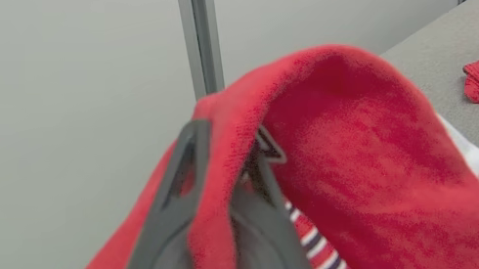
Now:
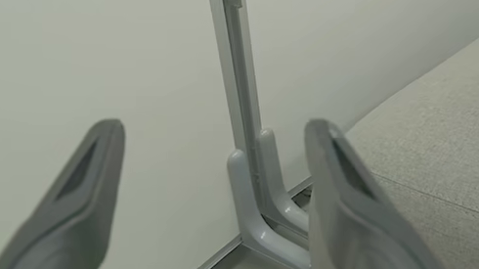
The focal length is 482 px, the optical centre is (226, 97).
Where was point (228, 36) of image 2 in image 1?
[192, 11]
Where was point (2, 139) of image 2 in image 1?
out of view
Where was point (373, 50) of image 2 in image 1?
[340, 28]
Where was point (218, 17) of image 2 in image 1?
out of view
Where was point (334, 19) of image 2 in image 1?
out of view
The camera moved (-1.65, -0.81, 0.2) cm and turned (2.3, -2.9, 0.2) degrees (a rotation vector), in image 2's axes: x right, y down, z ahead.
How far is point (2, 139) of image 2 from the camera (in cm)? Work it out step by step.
Same point in image 1: out of view, so can't triangulate
Estimated depth ~ 53.4 cm
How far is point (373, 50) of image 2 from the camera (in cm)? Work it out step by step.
Same point in image 1: (340, 28)
Lens distortion: small
With the camera's turn undone = (340, 28) rotated by (-2.3, 2.9, -0.2) degrees = (365, 46)
Parallax in x = 365 - 373 = -8 px, too small to triangulate
Estimated depth ~ 104.3 cm
